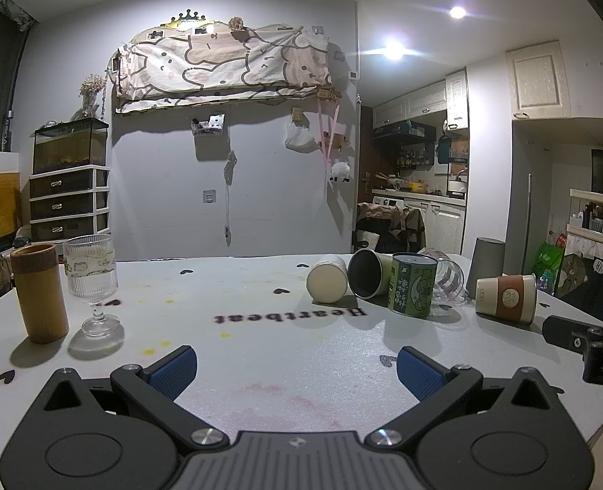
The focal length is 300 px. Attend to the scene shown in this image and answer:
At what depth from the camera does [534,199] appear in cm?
159.2

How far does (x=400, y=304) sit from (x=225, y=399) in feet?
0.972

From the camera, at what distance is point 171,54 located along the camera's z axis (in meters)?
1.065

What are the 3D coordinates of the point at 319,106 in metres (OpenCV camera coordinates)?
(0.082, -0.627, 1.268)

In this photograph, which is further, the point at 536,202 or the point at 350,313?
the point at 536,202

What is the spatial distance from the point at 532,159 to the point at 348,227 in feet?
4.674

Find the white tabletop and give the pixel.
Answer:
(257, 347)

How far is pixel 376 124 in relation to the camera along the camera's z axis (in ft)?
11.176

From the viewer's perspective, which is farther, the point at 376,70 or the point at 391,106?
the point at 391,106

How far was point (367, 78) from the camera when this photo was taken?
247.7 cm

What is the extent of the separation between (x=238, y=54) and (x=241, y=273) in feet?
3.489

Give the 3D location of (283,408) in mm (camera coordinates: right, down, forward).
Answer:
(-15, 138, 231)

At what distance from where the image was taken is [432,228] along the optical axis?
238.4 centimetres

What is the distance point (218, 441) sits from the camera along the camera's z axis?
0.055 meters

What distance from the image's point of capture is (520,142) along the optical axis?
1493mm

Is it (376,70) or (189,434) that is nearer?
(189,434)

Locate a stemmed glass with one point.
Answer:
[92, 284]

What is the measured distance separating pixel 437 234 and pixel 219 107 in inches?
75.74

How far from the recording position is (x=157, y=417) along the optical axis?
0.061m

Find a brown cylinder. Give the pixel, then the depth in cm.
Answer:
(40, 292), 26.7 cm
